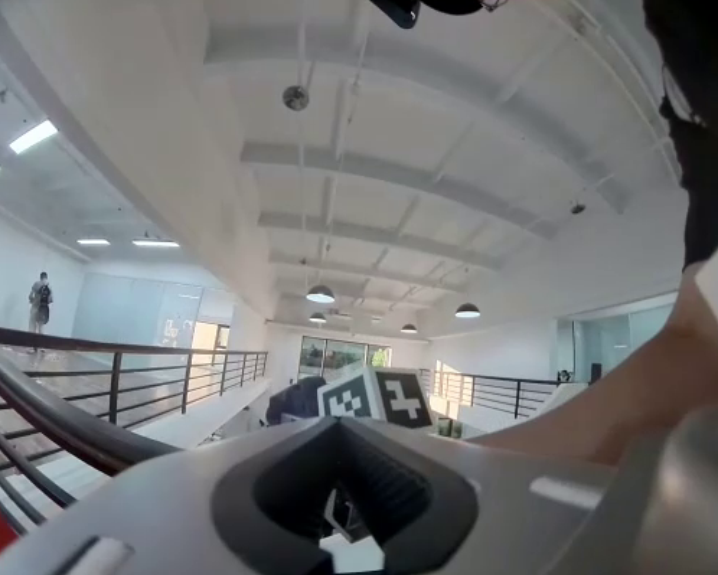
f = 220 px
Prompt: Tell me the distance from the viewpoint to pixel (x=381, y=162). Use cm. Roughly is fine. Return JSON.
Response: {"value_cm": 274}

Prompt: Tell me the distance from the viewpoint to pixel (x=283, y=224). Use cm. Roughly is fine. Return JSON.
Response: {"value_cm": 383}

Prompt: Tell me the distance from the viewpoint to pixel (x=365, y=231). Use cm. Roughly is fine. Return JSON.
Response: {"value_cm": 409}

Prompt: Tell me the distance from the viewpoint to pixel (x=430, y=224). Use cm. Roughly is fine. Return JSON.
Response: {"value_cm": 387}

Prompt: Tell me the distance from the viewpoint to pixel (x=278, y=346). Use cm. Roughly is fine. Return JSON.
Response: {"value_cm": 688}

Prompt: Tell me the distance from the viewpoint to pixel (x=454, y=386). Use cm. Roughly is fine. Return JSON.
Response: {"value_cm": 538}

